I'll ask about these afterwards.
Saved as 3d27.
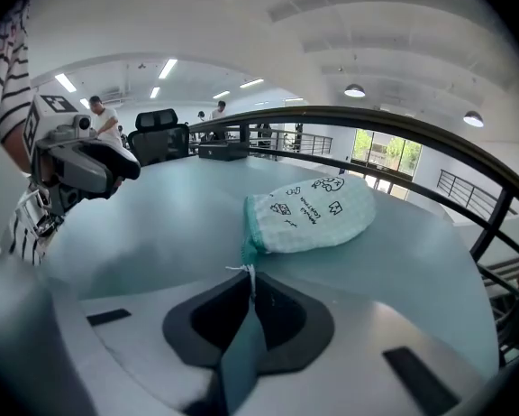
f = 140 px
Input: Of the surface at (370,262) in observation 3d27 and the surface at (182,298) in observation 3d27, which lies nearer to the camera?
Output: surface at (182,298) in observation 3d27
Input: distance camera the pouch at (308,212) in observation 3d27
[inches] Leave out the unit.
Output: 7.2
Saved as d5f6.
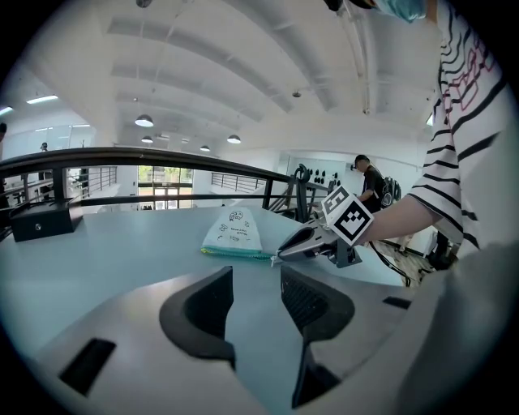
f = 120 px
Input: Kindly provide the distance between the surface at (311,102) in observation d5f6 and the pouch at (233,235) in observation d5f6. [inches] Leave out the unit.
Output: 186.4
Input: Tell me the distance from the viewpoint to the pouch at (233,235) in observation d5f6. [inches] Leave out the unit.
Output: 12.2
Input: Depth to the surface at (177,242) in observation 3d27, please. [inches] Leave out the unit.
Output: 6.5
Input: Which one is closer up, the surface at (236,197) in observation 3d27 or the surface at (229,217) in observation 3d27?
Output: surface at (229,217) in observation 3d27
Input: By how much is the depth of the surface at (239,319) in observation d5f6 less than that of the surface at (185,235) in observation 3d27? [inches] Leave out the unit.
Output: 2.0
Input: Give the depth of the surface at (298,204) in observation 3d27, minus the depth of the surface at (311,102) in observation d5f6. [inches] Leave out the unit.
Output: -111.8
